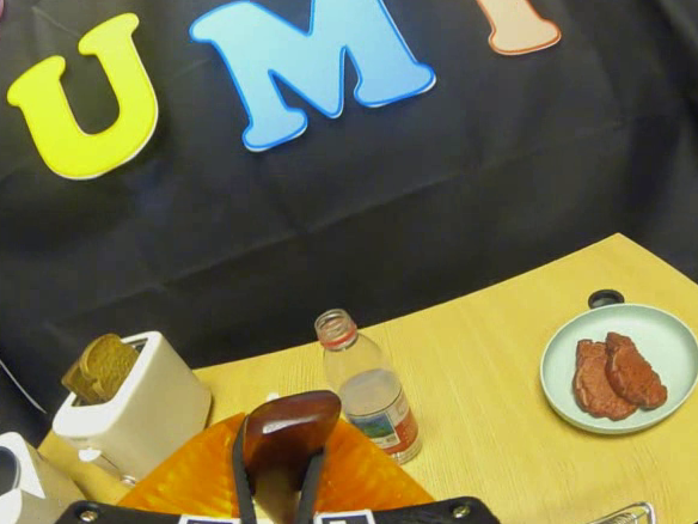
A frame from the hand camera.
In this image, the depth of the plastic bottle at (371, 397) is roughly 32 cm.
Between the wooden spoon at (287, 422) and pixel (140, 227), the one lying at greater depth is pixel (140, 227).
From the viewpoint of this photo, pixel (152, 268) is 67 cm away.
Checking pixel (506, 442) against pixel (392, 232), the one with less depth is pixel (506, 442).
